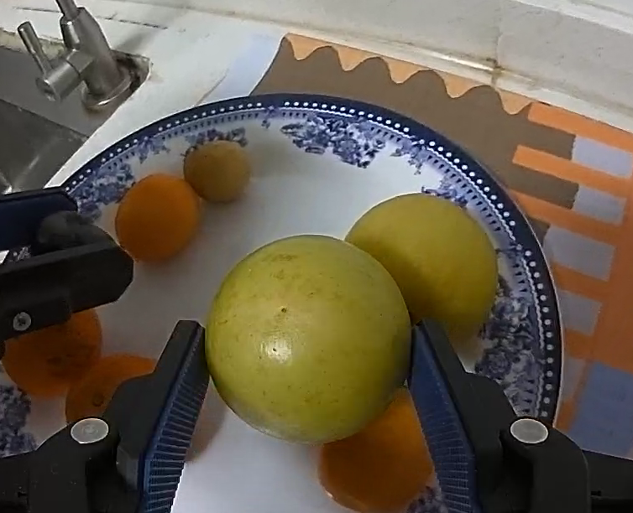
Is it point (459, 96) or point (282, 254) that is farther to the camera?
point (459, 96)

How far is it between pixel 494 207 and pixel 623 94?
0.338ft

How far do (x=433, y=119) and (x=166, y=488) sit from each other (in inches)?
7.38

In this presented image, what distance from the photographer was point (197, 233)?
0.208 meters

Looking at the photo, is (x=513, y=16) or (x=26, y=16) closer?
(x=513, y=16)

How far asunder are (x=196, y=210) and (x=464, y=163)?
0.345 feet

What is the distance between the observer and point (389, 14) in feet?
0.805

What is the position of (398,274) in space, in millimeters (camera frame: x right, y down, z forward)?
(22, 5, 141)

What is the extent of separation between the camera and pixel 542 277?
0.163 meters

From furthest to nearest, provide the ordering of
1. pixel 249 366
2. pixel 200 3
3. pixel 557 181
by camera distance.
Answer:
pixel 200 3, pixel 557 181, pixel 249 366

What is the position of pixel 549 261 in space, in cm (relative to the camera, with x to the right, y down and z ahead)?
(8.7, 0.4, 18.1)

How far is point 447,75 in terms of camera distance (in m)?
0.228

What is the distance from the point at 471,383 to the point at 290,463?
0.083 meters

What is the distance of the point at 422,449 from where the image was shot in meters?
0.136

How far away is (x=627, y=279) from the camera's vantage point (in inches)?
6.72

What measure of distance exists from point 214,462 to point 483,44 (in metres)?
0.219

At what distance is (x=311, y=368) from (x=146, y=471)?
39 mm

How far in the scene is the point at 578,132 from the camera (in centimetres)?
20.3

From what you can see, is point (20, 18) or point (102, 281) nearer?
point (102, 281)

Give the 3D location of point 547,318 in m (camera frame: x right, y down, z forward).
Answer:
(0.075, 0.021, 0.156)

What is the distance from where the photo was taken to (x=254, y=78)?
25.7cm

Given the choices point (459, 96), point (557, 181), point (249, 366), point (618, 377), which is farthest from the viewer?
point (459, 96)

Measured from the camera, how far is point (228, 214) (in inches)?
8.27
